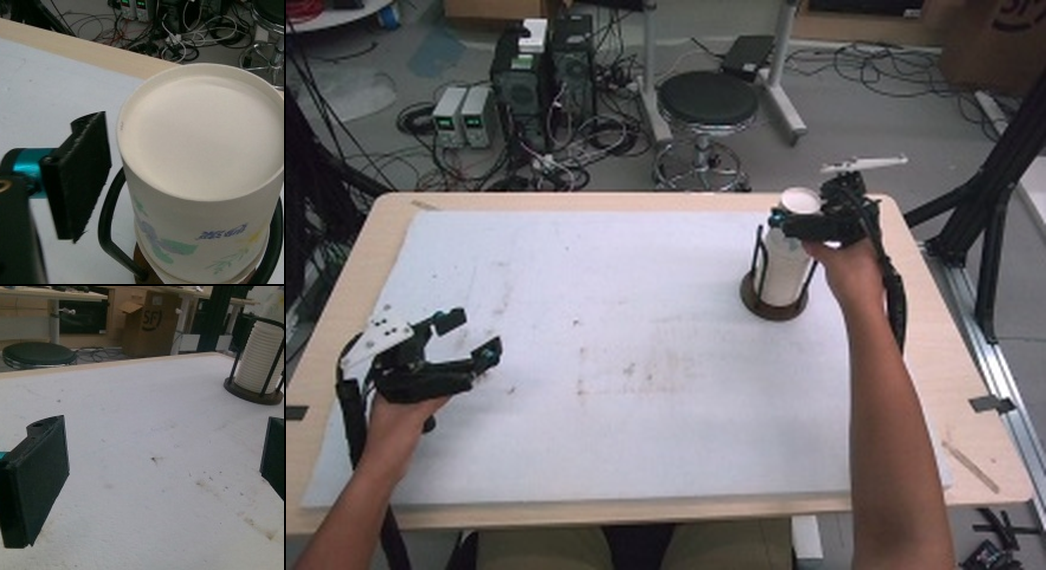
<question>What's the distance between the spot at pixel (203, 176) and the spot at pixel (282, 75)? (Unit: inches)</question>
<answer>Around 54.6 inches.</answer>
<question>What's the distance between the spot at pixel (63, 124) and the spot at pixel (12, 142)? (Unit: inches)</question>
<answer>Around 2.5 inches.</answer>
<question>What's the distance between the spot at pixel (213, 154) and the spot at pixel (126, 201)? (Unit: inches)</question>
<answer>Around 7.9 inches.</answer>
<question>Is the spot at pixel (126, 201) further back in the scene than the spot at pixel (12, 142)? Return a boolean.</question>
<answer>False</answer>
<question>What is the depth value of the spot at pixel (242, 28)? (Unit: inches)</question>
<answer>Around 61.0 inches.</answer>
